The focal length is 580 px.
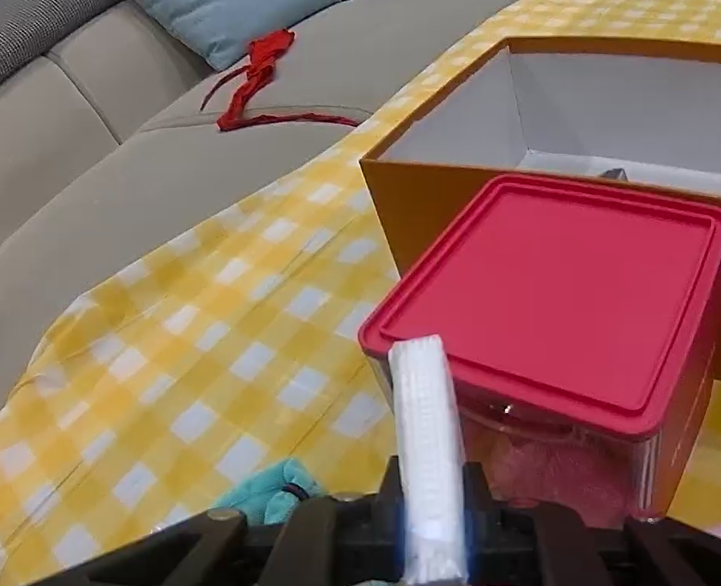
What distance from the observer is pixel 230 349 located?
0.416m

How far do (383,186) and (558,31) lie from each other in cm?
57.6

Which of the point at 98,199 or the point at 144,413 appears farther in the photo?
the point at 98,199

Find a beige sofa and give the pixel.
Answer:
(62,188)

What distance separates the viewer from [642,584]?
2.84 inches

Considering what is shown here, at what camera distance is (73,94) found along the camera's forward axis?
3.335 feet

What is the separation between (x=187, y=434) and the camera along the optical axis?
36.5 centimetres

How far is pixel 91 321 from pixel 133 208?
0.274m

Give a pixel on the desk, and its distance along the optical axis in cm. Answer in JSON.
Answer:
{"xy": [201, 342], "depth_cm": 43.3}

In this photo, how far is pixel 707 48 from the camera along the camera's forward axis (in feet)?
1.061

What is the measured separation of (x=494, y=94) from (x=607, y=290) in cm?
28.1

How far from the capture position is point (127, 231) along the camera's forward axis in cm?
65.4

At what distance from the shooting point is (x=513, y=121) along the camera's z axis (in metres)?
0.451

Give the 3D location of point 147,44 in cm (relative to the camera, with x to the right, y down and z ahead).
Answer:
(-47.2, -53.7, 110.8)

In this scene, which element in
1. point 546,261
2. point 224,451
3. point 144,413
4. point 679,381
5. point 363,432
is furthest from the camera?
point 144,413

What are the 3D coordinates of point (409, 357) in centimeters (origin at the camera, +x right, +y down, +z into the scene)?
(1.1, 1.5, 13.2)

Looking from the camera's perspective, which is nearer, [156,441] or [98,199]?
[156,441]

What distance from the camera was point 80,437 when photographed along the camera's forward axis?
1.260 ft

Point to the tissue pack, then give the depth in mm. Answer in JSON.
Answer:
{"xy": [423, 427], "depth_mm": 119}

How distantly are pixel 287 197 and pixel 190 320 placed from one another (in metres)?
0.172
